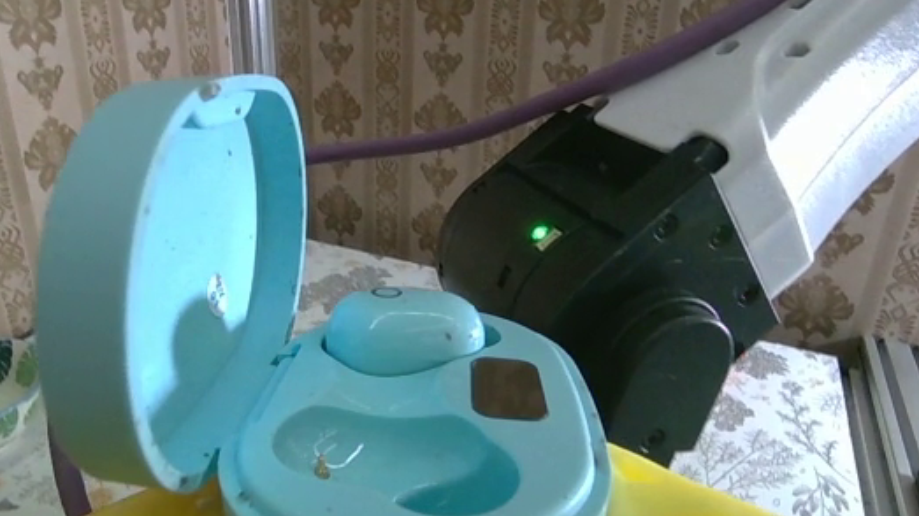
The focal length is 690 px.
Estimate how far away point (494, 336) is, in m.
0.09
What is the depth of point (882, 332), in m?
0.67
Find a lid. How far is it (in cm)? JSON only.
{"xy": [160, 271], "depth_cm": 7.4}
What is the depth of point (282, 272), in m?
0.10
